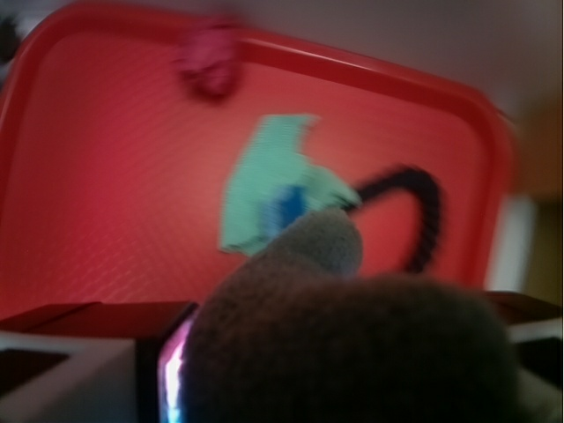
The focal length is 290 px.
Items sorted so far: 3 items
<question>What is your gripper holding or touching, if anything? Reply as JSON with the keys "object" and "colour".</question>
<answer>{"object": "fuzzy soft item", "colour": "dark grey-brown"}</answer>
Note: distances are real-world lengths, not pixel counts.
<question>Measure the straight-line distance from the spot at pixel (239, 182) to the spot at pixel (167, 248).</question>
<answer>8.6 centimetres</answer>
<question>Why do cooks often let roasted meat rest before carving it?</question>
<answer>Resting helps the meat keep more of its juices when it is cut.</answer>
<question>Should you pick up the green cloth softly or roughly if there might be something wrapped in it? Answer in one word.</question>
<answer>Softly</answer>
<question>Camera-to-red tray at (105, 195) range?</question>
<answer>25.6 centimetres</answer>
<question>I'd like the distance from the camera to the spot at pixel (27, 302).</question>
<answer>25.1 centimetres</answer>
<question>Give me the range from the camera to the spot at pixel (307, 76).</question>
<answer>25.8 centimetres</answer>
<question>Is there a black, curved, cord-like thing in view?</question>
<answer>Yes, there is.</answer>
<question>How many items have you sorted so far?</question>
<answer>I have sorted 3 items so far.</answer>
